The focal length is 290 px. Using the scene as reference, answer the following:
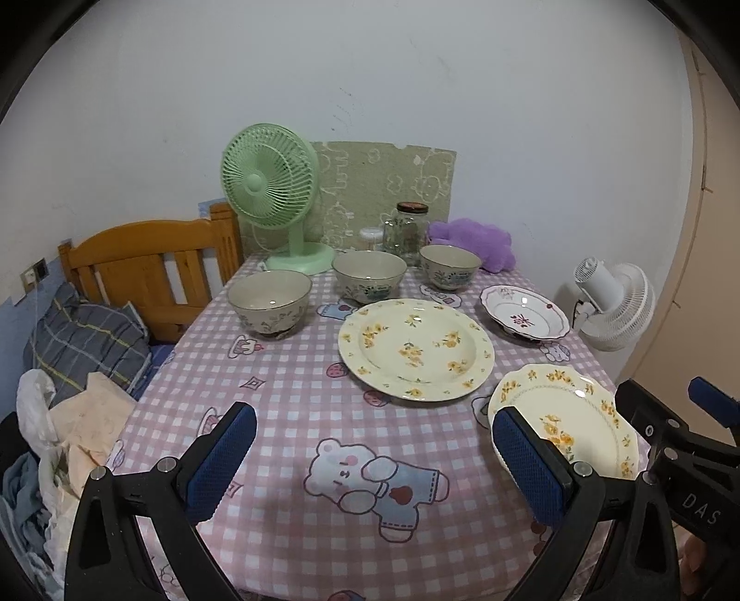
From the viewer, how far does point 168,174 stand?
566 mm

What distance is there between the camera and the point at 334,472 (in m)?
0.242

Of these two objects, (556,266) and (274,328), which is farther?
(556,266)

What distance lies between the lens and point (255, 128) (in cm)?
38.7

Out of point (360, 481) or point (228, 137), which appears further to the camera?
point (228, 137)

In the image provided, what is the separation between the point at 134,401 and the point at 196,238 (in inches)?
18.67

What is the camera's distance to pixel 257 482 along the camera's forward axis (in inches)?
8.77

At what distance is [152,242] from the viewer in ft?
2.144

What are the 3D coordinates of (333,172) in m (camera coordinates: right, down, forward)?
(-0.096, -0.366, 0.619)

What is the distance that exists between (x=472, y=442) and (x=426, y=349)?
0.154 metres

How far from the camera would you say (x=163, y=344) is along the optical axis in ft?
2.638

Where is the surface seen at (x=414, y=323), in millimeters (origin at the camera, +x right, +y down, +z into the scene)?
(63, 0, 430)

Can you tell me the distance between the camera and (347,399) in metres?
0.321

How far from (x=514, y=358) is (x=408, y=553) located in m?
0.314

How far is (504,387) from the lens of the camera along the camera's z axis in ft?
0.977

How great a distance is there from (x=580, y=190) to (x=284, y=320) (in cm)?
86.0

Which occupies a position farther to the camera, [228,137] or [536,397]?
[228,137]

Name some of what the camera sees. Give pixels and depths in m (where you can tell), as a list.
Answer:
- glass jar [406, 231]
- small white container [372, 237]: 0.611 m
- wooden bed [148, 272]: 0.712 m
- scalloped yellow-flower plate [565, 418]: 0.282 m
- large round yellow-flower plate [416, 348]: 0.393 m
- green fan [273, 184]: 0.431 m
